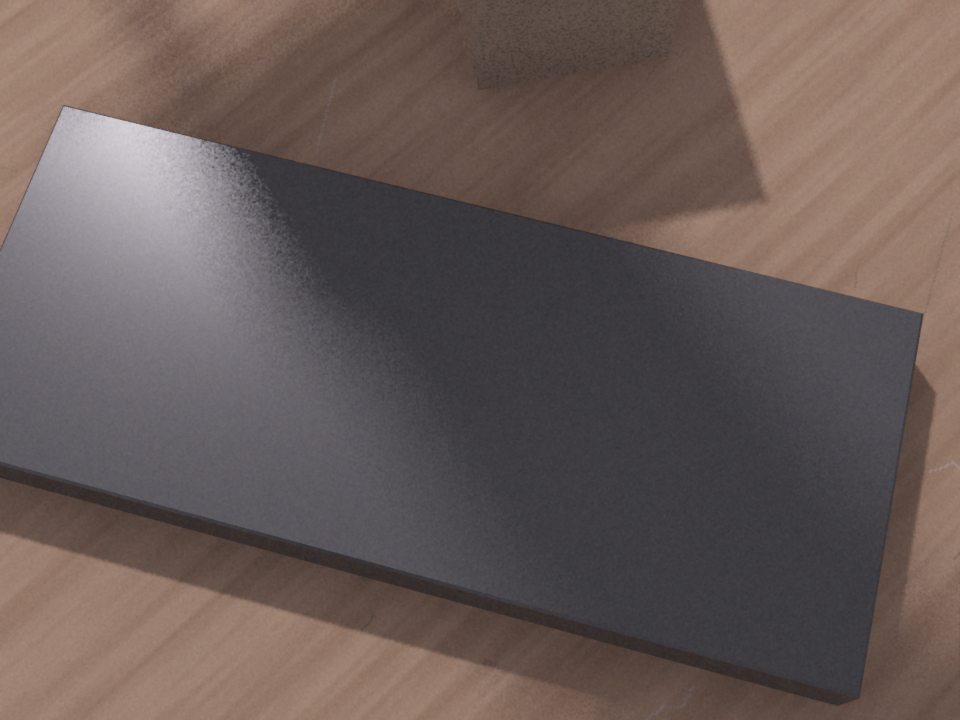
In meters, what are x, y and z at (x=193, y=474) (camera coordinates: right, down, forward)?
(-0.075, 0.030, 0.339)

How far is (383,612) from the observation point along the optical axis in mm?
349

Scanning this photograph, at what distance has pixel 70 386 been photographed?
0.347 meters

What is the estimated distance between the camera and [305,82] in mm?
406

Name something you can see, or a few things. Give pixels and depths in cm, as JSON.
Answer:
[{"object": "box", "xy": [456, 400], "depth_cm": 34.6}]

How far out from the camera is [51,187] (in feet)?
1.207

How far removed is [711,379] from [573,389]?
3.7cm

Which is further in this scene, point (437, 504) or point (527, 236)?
point (527, 236)

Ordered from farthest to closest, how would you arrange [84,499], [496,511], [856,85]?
[856,85] > [84,499] > [496,511]

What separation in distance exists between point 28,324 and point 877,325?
232mm

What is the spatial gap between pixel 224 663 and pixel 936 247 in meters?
0.238

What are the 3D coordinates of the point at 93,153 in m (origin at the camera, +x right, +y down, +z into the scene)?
(-0.111, -0.059, 0.371)

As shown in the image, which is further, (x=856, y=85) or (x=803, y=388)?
(x=856, y=85)

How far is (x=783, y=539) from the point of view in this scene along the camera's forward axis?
1.091 ft

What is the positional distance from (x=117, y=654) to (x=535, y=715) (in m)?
0.113

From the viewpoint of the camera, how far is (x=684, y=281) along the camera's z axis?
0.357 metres

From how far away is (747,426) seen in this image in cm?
34.3

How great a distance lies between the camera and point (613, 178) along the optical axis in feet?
1.292
